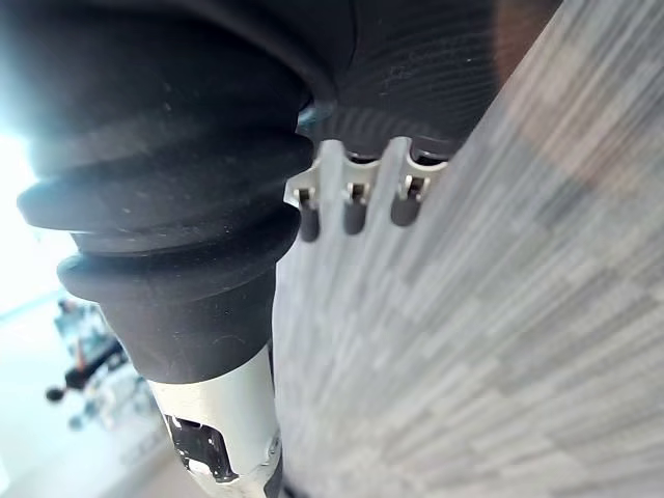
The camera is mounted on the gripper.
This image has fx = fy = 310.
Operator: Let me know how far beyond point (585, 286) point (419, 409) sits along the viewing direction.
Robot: 59.3 centimetres
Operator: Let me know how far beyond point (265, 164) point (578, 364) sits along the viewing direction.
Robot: 58.8 centimetres
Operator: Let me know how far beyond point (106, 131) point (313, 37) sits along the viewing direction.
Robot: 4.9 centimetres
